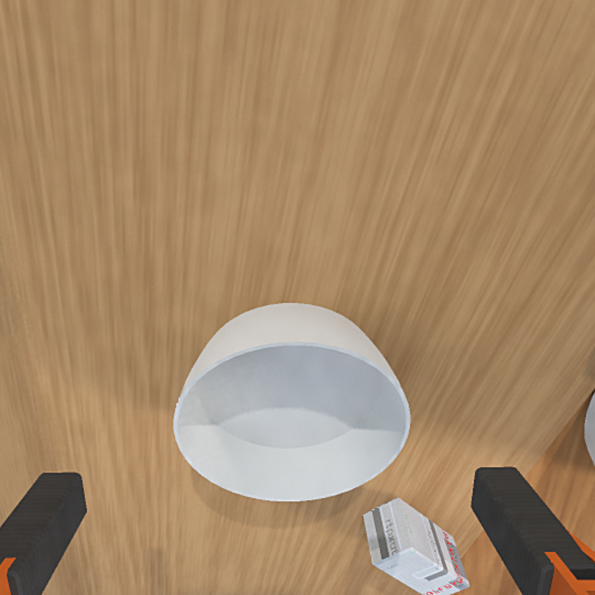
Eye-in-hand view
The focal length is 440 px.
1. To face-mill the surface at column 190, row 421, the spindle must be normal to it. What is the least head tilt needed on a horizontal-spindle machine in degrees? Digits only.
10
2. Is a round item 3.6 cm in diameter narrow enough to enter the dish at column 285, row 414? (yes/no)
yes
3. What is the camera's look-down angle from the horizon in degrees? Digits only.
57
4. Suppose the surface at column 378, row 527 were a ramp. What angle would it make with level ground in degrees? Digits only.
90
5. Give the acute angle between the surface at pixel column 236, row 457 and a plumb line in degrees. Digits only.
11
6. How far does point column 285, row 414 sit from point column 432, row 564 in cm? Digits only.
10.6
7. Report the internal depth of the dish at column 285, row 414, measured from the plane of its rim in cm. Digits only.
2.1
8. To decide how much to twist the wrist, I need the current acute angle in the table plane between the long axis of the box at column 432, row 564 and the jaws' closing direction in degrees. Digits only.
47
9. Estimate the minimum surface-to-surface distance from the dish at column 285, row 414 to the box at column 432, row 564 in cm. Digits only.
5.7
